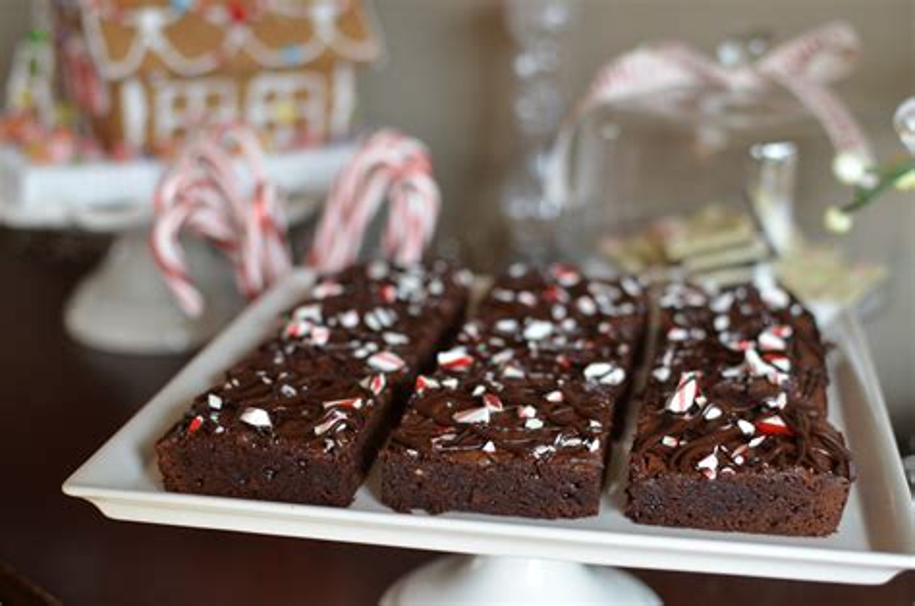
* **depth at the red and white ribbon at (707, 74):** 1.4 metres
